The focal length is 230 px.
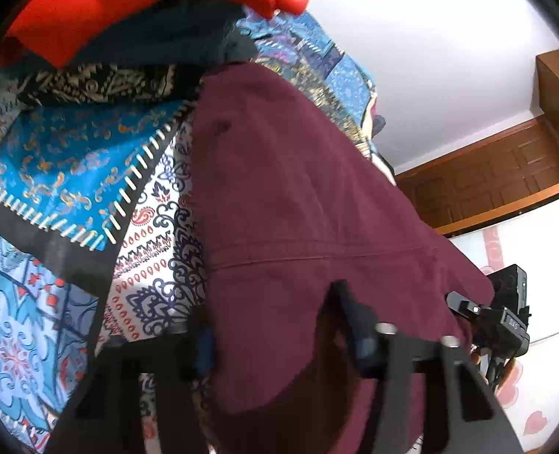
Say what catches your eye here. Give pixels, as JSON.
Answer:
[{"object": "maroon garment", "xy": [311, 196]}]

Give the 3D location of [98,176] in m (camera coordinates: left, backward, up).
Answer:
(0.118, -0.110, 0.033)

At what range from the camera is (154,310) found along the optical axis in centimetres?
10.0

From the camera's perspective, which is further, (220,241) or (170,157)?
(170,157)

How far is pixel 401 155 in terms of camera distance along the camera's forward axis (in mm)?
1940

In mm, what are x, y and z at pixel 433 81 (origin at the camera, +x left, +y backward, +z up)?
(-1102, -1086, 1056)

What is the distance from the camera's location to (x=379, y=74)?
1168mm

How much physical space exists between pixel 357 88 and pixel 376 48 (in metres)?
0.888

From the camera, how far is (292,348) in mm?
86

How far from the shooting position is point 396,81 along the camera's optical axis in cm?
118.9

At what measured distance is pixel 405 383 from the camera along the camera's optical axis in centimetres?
4.4

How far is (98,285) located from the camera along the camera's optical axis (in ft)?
0.287

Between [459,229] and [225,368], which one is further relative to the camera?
[459,229]

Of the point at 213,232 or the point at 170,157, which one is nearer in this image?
the point at 213,232

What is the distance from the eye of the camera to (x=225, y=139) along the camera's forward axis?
12.0 cm

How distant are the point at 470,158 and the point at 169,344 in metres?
2.363

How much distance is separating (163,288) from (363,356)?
10.1cm
